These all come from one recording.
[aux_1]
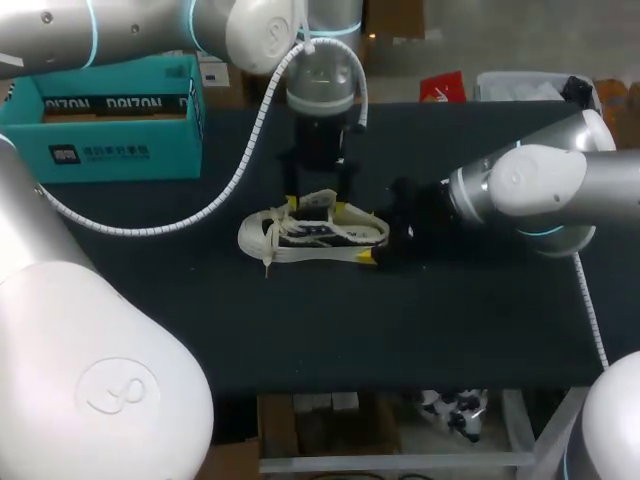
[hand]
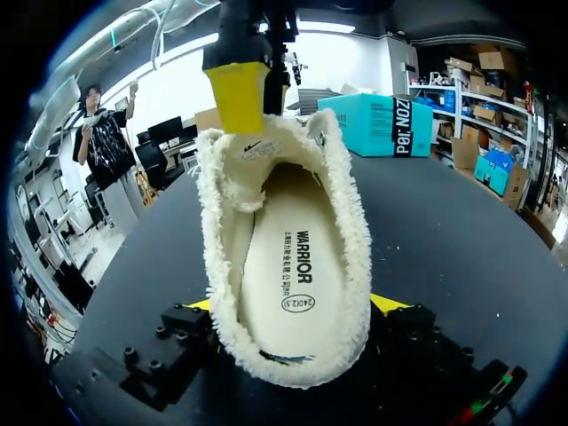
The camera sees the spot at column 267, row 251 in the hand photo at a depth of 0.119 meters.
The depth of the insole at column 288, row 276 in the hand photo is 0.103 meters.
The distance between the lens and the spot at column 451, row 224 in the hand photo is 0.160 meters.
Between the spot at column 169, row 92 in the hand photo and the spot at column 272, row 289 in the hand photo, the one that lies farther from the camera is the spot at column 169, row 92 in the hand photo.
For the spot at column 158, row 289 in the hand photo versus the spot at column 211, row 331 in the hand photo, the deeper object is the spot at column 158, row 289 in the hand photo.
